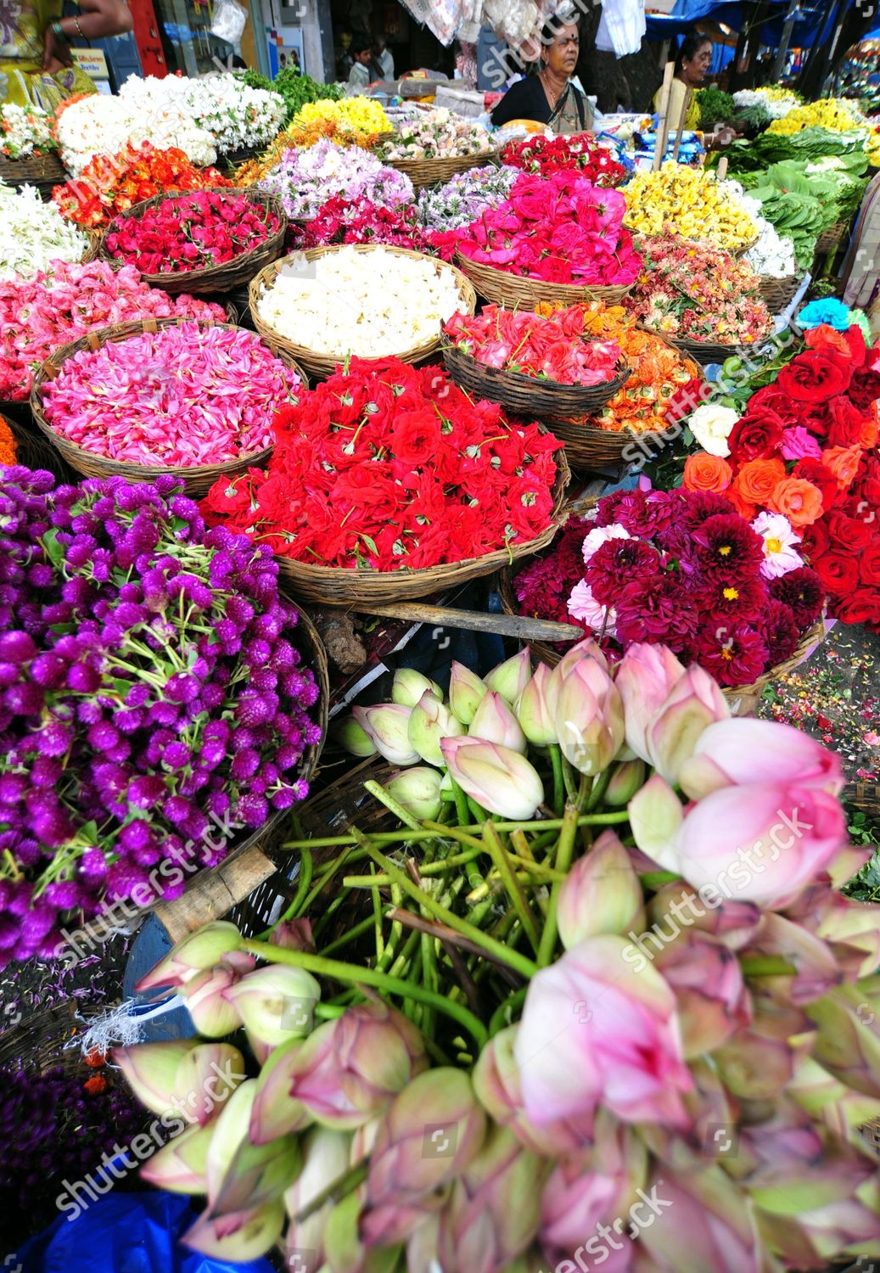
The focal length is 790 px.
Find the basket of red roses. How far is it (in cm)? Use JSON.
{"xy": [395, 488], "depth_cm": 93.5}
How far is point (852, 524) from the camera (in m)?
1.10
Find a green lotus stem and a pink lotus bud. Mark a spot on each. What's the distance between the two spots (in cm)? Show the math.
Green lotus stem: pixel (369, 979), depth ≈ 52.6 cm
Pink lotus bud: pixel (742, 838), depth ≈ 46.0 cm
Gap in the image plane ≈ 24.8 cm
Depth gap = 52.6 - 46.0 = 6.6 cm
Straight-line distance = √(gap in the image plane² + depth gap²) = √(24.8² + 6.6²) = 25.7 cm
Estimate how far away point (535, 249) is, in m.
1.39
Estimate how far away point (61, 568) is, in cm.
72.8
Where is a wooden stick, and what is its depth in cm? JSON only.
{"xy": [472, 621], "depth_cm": 91.4}
